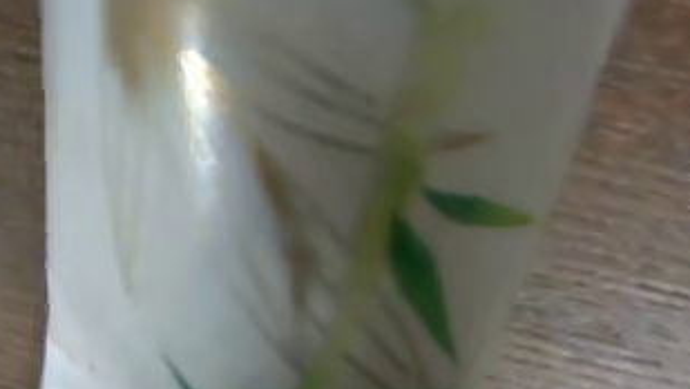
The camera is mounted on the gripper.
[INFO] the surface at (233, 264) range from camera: 9.1 cm
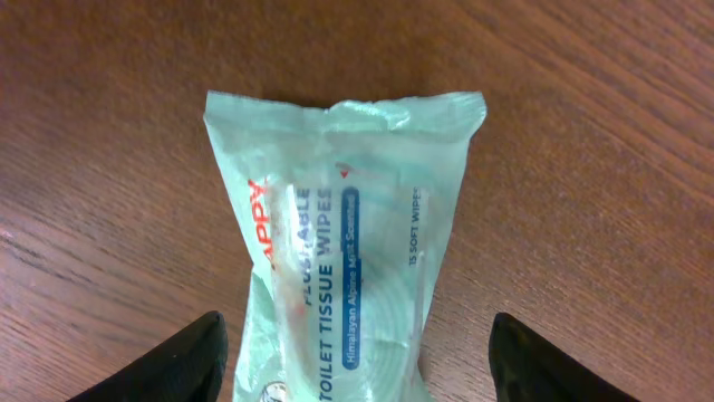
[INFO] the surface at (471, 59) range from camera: 12.6 cm
